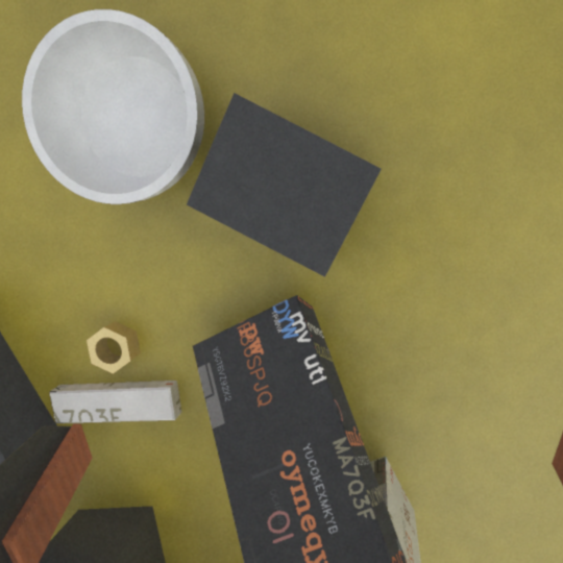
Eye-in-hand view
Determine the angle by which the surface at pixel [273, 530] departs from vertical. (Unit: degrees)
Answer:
approx. 57 deg
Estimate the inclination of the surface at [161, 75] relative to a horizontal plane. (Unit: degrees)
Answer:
approx. 0 deg
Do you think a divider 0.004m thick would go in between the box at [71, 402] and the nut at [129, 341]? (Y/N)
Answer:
Y
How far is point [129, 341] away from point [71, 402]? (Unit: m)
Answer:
approx. 0.044m
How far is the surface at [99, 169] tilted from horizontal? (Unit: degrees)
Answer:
approx. 55 deg
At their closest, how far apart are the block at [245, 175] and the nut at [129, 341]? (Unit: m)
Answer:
approx. 0.075m
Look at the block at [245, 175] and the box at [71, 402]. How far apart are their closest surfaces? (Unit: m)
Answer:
approx. 0.087m
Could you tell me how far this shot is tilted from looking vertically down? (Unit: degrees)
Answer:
approx. 16 deg
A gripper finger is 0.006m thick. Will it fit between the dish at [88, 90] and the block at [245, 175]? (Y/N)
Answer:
Y
